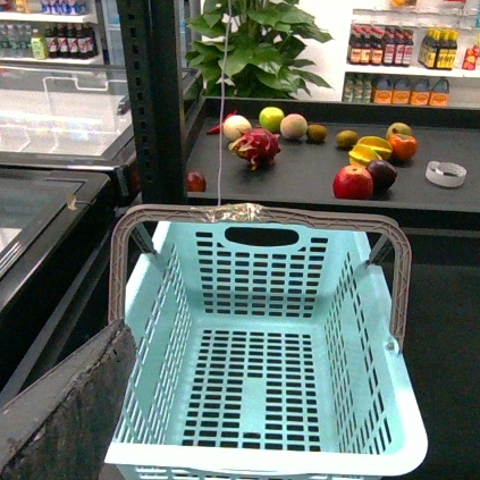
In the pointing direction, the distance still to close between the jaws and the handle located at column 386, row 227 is 30 centimeters.
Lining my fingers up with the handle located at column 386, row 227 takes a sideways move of 10 centimeters to the right.
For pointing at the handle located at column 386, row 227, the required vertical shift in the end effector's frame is down.
